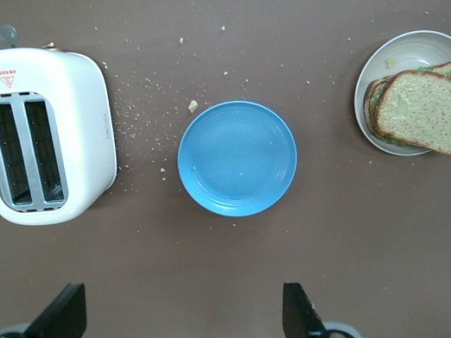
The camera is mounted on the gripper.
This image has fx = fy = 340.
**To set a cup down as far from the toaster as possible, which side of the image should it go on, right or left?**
right

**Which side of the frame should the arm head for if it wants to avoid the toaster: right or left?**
right

